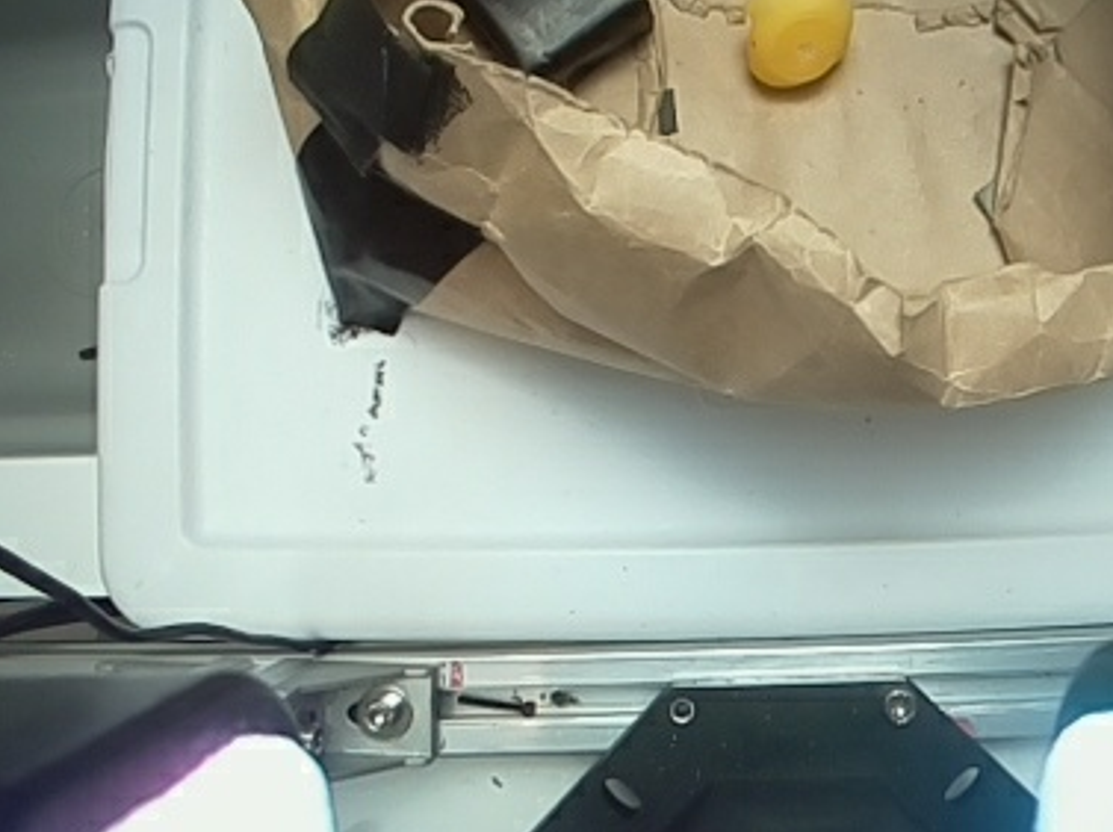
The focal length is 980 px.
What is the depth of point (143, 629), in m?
0.288
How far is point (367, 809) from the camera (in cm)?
28.4
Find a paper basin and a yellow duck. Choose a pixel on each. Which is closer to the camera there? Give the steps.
Paper basin: at (730, 252), depth ≈ 17.9 cm
Yellow duck: at (798, 28), depth ≈ 27.5 cm
Depths: 17.9 < 27.5
Answer: paper basin
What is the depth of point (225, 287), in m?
0.294
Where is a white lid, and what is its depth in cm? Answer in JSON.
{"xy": [792, 491], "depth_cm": 28.4}
